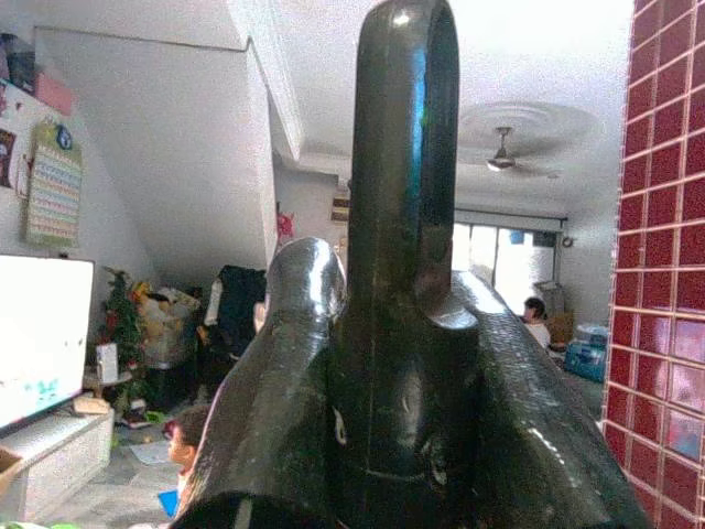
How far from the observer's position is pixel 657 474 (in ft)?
1.56

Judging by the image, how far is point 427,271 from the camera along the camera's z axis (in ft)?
0.20

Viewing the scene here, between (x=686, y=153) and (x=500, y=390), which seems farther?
(x=686, y=153)

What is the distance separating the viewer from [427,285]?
6.2 centimetres

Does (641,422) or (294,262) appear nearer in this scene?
(294,262)

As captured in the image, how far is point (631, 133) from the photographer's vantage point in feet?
1.85

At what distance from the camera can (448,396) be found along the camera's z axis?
0.194ft

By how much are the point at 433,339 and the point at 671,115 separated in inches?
23.37

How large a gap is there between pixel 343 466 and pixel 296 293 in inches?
1.09

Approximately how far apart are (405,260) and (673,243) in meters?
0.54

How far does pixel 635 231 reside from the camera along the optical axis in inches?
21.23

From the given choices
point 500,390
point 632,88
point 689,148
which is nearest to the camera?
point 500,390

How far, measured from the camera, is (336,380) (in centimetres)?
6.2

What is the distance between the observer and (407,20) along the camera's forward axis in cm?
6.2

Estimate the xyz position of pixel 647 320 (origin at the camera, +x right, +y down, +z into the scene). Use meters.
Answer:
(0.338, 0.065, 0.516)

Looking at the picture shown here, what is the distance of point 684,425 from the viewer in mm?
449

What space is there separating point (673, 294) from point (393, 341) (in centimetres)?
54.0

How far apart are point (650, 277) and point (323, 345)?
1.854ft

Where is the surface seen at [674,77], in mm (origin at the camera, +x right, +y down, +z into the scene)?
(363, -211, 508)

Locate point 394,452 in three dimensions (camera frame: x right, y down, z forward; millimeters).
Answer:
(5, 25, 59)

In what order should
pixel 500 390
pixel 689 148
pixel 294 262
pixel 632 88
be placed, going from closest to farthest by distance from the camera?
pixel 500 390
pixel 294 262
pixel 689 148
pixel 632 88

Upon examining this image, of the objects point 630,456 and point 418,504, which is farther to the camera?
point 630,456

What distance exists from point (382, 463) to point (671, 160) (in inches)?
22.73
